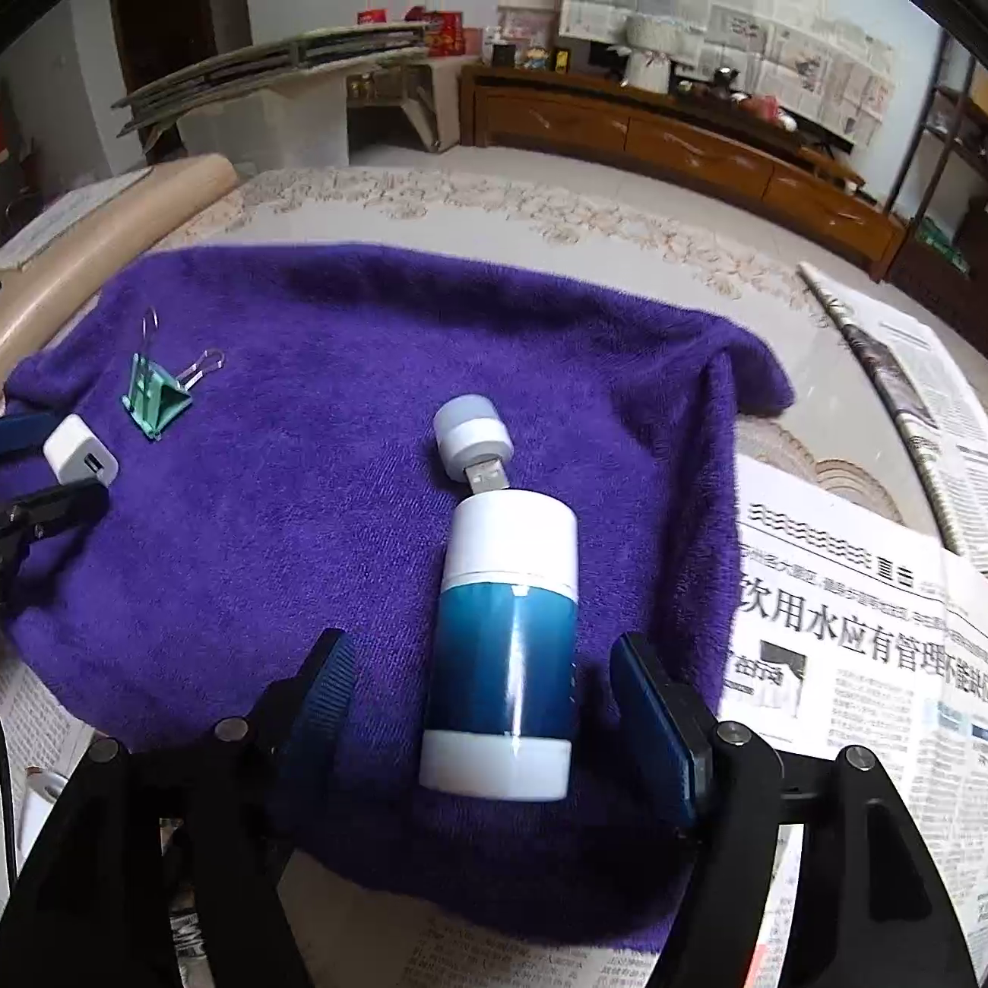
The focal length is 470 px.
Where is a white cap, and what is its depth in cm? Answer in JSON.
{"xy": [509, 536], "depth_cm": 11.4}
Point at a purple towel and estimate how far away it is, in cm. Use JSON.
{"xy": [293, 505], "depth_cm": 15.7}
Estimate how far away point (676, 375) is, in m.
0.16
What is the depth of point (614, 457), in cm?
17.0
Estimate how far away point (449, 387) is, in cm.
18.5
